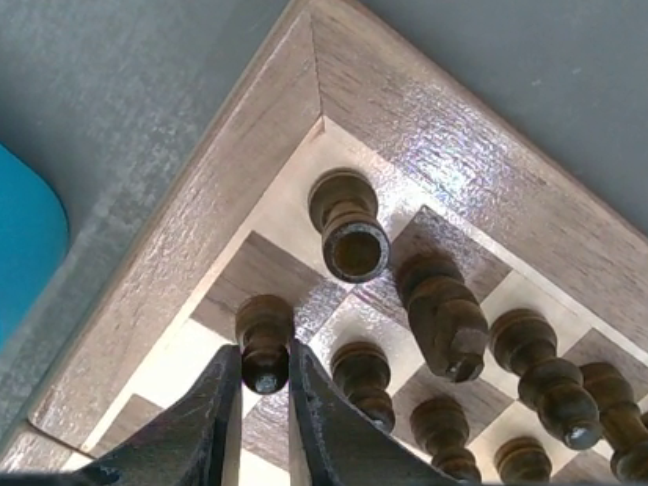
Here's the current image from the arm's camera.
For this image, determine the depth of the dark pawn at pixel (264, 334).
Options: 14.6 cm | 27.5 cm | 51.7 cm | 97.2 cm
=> 14.6 cm
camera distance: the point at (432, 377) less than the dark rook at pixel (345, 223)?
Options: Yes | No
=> No
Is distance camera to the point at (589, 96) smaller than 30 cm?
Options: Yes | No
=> Yes
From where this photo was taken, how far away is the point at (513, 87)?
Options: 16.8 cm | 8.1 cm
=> 16.8 cm
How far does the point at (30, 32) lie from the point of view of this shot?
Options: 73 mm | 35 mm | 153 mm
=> 153 mm
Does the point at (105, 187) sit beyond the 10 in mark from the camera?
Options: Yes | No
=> No
